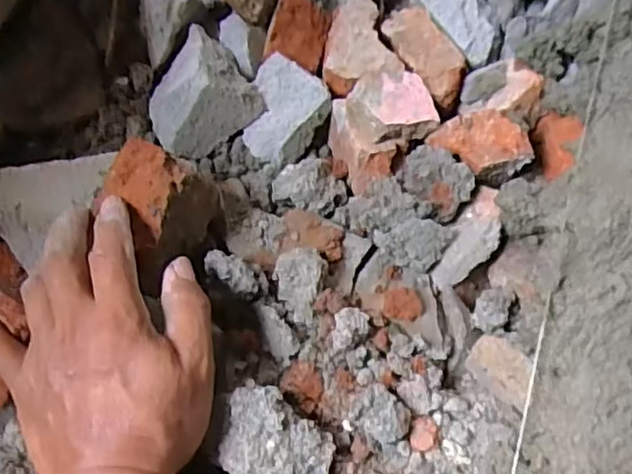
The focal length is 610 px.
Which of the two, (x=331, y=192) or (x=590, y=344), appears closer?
(x=590, y=344)

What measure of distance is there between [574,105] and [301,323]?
0.713ft

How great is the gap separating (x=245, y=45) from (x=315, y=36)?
53mm

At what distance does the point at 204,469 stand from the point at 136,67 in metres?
0.277

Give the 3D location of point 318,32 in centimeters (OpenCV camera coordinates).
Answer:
(0.2, -14.6, 43.5)

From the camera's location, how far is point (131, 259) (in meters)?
0.300

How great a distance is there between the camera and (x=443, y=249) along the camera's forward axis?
0.363 meters

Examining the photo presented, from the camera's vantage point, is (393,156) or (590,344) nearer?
(590,344)

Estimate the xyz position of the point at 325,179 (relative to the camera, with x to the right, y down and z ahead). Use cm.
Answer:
(0.6, -3.7, 39.7)

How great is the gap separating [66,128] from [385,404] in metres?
0.283

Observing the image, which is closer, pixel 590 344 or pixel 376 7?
pixel 590 344

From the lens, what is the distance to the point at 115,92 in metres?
0.427

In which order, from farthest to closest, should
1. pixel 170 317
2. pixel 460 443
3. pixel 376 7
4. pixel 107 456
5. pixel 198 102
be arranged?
pixel 376 7 → pixel 198 102 → pixel 460 443 → pixel 170 317 → pixel 107 456

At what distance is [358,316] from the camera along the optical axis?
345 mm

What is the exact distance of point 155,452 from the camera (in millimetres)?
275

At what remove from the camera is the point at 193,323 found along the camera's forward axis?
0.985 feet

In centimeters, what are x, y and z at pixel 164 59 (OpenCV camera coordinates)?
(-10.4, -12.3, 42.1)

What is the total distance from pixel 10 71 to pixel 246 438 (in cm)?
29.9

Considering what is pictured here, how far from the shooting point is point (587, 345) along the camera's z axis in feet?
1.035

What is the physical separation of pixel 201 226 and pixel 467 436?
0.191 m

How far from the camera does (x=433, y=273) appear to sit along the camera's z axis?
0.366 m

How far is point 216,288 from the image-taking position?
358mm

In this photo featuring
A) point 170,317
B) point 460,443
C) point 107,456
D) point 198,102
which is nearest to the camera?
point 107,456
